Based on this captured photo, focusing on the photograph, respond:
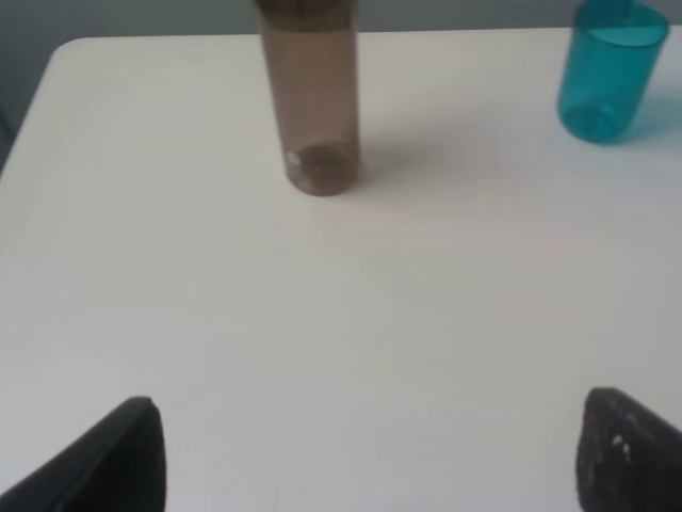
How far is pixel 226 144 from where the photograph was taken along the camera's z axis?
543 mm

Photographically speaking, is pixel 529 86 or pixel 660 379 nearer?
pixel 660 379

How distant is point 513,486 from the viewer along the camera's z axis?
35.7cm

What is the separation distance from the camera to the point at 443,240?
47.1 cm

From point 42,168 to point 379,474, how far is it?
0.36m

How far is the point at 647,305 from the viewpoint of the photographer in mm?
435

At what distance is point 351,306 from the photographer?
17.08 inches

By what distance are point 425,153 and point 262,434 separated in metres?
0.27

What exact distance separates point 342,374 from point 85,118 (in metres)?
0.34

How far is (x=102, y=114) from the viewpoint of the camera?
1.869ft

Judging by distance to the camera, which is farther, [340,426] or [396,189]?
[396,189]

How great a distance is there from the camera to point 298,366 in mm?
404

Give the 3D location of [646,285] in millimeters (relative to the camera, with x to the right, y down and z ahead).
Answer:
(209, 22, 446)

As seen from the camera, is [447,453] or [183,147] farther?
[183,147]

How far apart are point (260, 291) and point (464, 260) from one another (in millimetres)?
145

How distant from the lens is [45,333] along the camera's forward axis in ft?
1.38

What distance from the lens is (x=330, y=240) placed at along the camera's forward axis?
47.2 centimetres

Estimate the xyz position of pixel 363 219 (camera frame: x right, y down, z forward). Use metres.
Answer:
(0.018, -0.025, 0.486)

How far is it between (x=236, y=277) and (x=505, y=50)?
14.26 inches

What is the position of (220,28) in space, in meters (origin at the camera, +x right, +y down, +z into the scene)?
(-0.139, -0.261, 0.759)

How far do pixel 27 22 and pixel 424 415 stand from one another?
0.66 meters
